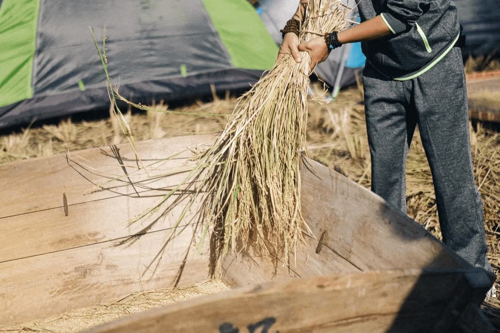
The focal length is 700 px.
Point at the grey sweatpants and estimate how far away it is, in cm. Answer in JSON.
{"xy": [438, 143], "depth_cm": 261.7}
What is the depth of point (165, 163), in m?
2.952
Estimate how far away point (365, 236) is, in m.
2.508
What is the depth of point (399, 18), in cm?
242.5
